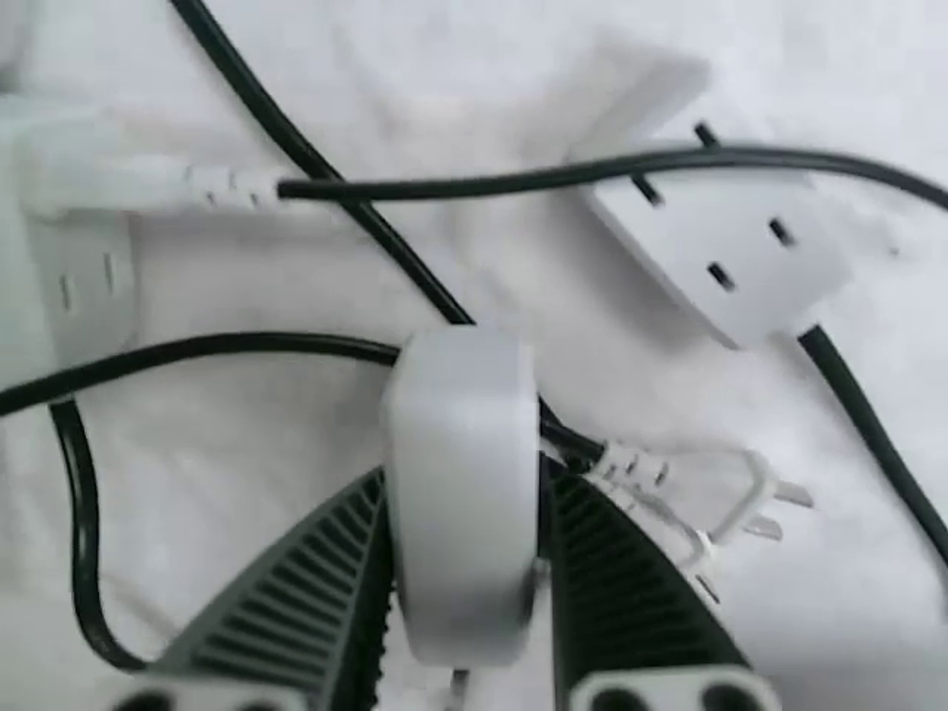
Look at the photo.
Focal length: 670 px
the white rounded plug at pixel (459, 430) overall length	5.9 cm
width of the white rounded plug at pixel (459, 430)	2.3 cm
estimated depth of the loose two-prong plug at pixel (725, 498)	16.1 cm
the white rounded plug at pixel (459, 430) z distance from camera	9.8 cm
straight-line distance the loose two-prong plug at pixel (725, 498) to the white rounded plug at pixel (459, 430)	9.3 cm
